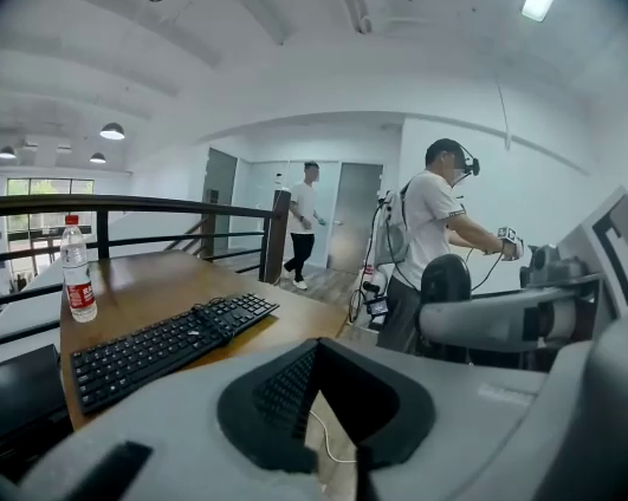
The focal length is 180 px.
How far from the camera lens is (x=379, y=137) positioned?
10.676 feet

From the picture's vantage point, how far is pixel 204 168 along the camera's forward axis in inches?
132.74

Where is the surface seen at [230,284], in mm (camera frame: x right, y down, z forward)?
(-295, 118, 588)

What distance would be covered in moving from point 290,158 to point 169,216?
9.617ft

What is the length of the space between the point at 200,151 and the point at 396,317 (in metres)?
4.439

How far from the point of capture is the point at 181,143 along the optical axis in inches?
107.00

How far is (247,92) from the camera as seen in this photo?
6.671 feet

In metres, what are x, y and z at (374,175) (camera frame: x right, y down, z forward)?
(1.250, -1.567, 3.466)

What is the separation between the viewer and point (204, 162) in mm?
3339

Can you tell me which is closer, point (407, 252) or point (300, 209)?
point (407, 252)

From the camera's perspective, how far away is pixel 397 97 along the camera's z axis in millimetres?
1353

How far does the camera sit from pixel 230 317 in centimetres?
36.4

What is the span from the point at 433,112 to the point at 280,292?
6.556 ft

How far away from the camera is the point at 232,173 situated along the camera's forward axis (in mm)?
4126

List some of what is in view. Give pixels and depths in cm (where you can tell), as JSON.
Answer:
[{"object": "bottle", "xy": [78, 269]}, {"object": "keyboard", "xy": [168, 347], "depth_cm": 22.8}]

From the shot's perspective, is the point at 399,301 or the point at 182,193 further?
the point at 182,193

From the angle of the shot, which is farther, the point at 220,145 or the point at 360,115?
the point at 220,145

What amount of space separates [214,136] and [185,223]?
153.5 cm
